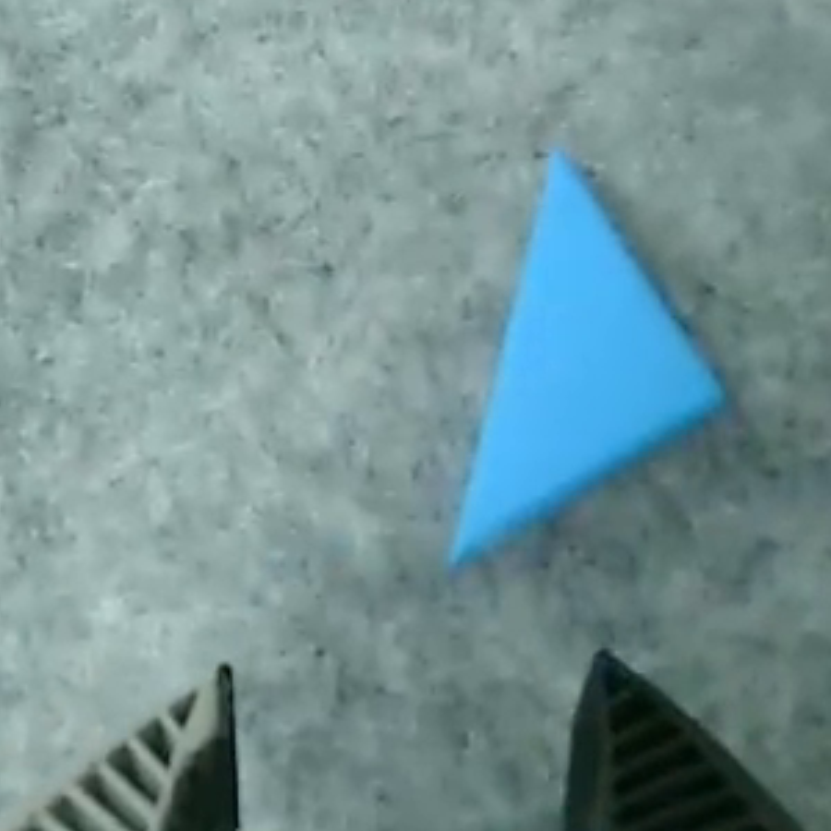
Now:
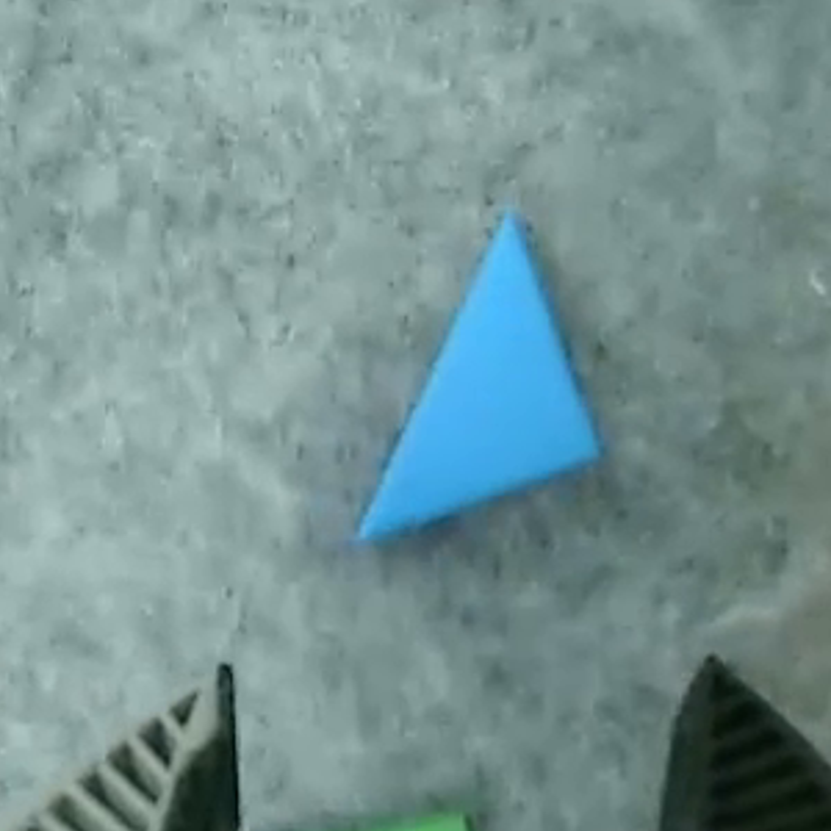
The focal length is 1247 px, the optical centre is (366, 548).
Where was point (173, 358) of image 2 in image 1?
[212, 399]
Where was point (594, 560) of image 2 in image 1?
[748, 534]
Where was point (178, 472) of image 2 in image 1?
[237, 523]
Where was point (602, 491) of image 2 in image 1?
[742, 452]
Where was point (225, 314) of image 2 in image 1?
[263, 341]
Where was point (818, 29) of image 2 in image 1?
out of view
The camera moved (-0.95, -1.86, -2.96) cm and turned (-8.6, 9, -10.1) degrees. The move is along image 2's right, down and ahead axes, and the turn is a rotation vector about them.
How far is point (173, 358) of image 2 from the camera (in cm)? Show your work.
Match in image 1: (212, 399)
Lens distortion: small
With the camera's turn undone = (212, 399) rotated by (8.6, -9, 10.1) degrees = (48, 152)
Disparity in y = 152 − 358 = -206 px
Pixels from centre = 152 − 548 = -396 px
Depth = (focal length × move down − pixels from centre × move ahead) / disparity = (1247 × (-1.86) − (-396) × (-2.96)) / (-206) = (-2319.42 − 1172.16) / (-206) = -3491.58 / (-206) = 16.9 cm
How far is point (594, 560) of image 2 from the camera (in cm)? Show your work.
Match in image 1: (748, 534)
Lens distortion: small
With the camera's turn undone = (748, 534) rotated by (8.6, -9, 10.1) degrees = (558, 398)
Disparity in y = 398 − 560 = -162 px
Pixels from centre = 398 − 548 = -150 px
Depth = (focal length × move down − pixels from centre × move ahead) / disparity = (1247 × (-1.86) − (-150) × (-2.96)) / (-162) = (-2319.42 − 444) / (-162) = -2763.42 / (-162) = 17.1 cm
